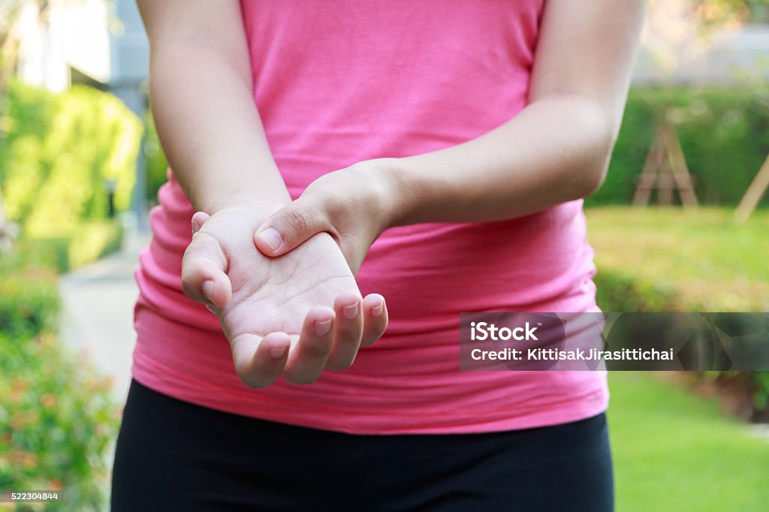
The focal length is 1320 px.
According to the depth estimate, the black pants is 92.3 cm from the camera.
